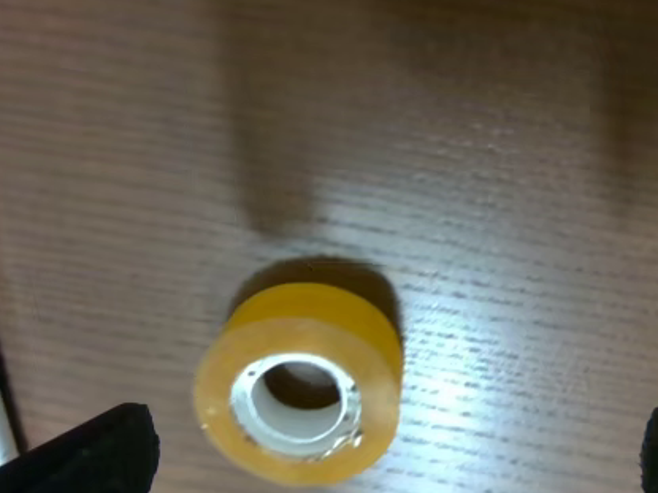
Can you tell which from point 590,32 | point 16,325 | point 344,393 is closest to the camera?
point 590,32

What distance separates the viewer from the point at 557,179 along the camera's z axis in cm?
11.8

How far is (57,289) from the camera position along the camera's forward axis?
6.11 inches

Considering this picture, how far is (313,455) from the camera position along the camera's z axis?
0.139m

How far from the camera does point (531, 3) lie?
10.5cm

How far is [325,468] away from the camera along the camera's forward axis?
0.458 ft

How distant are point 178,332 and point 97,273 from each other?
0.089 ft

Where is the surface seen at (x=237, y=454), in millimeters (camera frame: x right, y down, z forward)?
(-25, 57, 143)

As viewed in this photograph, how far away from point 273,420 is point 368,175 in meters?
0.072

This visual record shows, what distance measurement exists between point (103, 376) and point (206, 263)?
0.055m

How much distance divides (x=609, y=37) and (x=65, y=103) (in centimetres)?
12.7

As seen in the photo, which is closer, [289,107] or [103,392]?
[289,107]

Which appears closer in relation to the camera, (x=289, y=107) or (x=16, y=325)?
(x=289, y=107)

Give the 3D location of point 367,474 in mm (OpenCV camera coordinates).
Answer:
(12, 74, 164)

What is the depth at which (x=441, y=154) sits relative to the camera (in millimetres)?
120

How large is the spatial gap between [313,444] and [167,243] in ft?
0.218

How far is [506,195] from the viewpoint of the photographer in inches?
4.78

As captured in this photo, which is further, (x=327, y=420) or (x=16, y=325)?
(x=16, y=325)

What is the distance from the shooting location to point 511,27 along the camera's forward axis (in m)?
0.107

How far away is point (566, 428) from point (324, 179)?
10.2 cm

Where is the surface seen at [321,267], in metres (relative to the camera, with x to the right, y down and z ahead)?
(-0.002, 0.005, 0.138)

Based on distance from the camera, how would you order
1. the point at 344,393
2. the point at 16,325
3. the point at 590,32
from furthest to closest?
the point at 16,325 > the point at 344,393 > the point at 590,32

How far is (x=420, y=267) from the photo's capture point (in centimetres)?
13.3
